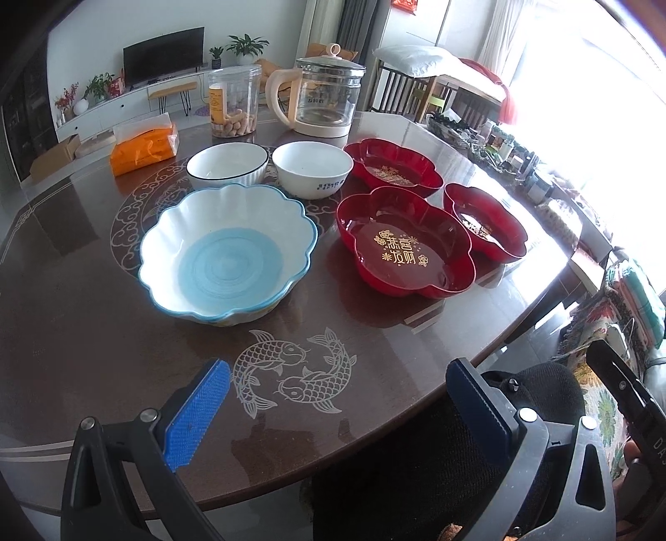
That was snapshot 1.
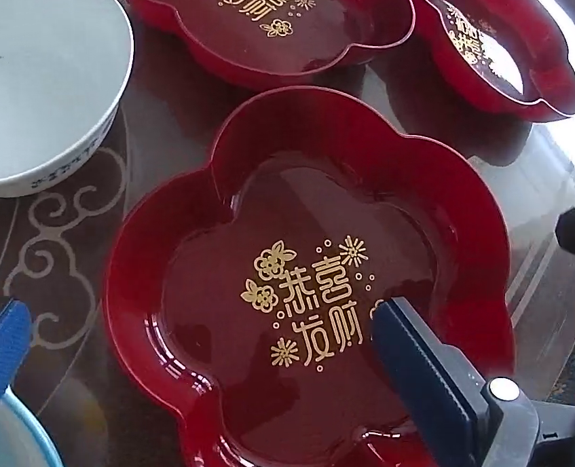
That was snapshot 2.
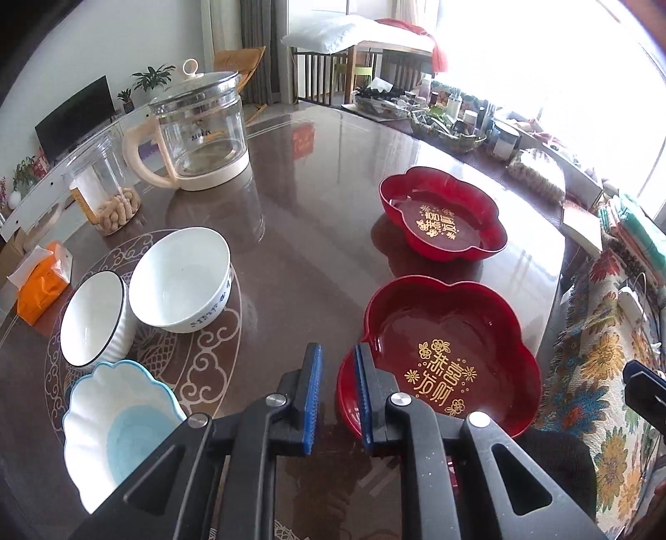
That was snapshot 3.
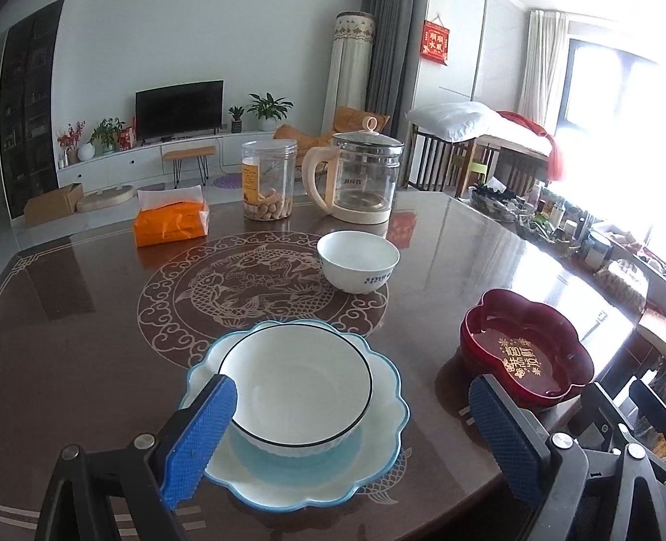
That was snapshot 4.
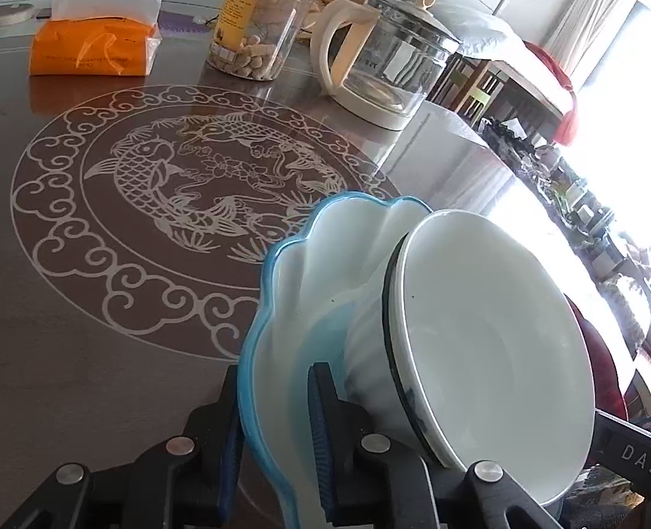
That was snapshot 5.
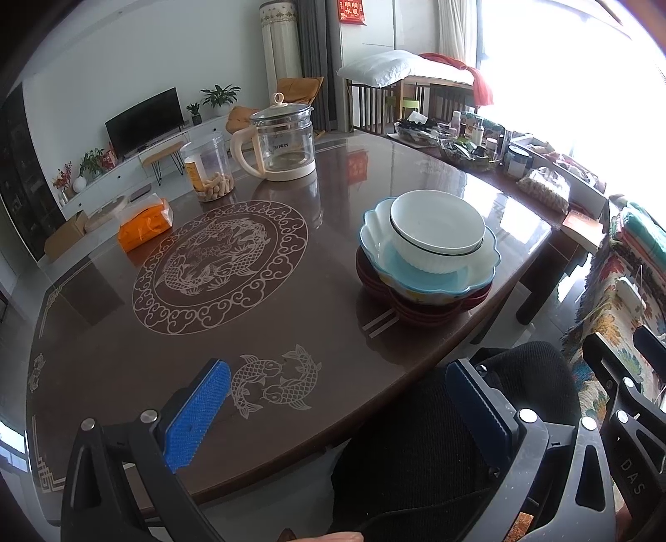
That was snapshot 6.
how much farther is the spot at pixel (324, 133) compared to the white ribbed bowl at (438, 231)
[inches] 79.6
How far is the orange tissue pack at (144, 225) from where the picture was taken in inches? 18.2
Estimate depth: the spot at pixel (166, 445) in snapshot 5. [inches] 2.7
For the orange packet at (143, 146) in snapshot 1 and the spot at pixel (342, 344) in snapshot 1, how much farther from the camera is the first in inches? 3.6
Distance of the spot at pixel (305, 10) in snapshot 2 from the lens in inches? 9.4
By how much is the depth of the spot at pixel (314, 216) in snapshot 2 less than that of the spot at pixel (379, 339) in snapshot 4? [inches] 5.9
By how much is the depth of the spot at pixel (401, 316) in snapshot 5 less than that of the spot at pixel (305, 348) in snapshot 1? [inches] 5.3
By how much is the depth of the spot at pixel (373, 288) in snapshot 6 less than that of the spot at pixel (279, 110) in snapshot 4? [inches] 91.3
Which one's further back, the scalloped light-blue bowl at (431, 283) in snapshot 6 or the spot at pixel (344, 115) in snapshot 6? spot at pixel (344, 115) in snapshot 6
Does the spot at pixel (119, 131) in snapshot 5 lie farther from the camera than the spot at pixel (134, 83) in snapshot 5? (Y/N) N
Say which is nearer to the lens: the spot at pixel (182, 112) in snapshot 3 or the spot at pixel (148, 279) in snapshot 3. spot at pixel (148, 279) in snapshot 3
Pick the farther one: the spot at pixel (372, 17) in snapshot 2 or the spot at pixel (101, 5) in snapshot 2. spot at pixel (372, 17) in snapshot 2
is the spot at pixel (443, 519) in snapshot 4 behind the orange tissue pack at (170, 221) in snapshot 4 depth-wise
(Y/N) N
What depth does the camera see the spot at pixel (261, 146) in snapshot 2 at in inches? 7.1
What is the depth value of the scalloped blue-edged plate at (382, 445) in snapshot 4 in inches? 7.6
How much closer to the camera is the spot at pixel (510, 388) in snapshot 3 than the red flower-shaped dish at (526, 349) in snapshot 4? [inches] 4.9
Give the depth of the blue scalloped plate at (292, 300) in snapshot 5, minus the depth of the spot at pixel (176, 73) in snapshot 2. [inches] -3.2
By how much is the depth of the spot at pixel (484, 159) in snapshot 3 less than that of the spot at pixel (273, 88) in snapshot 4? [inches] 76.2
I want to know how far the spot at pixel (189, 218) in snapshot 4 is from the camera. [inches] 20.1
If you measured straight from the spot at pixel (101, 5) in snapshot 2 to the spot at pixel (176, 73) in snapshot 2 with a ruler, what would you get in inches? 2.6
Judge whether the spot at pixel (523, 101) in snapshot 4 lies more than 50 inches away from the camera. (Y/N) Y
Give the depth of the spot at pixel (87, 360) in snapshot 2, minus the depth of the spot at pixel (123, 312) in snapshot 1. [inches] -1.9
